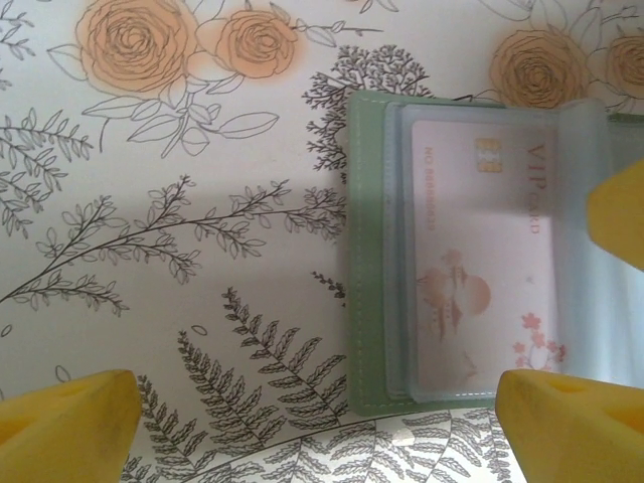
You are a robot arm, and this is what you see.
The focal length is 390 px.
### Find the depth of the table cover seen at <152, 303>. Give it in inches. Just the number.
4.9

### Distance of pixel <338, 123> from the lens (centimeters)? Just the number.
13.8

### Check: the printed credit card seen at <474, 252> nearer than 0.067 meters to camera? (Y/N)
N.

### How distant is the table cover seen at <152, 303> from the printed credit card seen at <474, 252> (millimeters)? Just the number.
105

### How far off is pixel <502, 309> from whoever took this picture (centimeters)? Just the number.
12.5

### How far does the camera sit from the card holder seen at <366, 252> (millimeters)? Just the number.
126

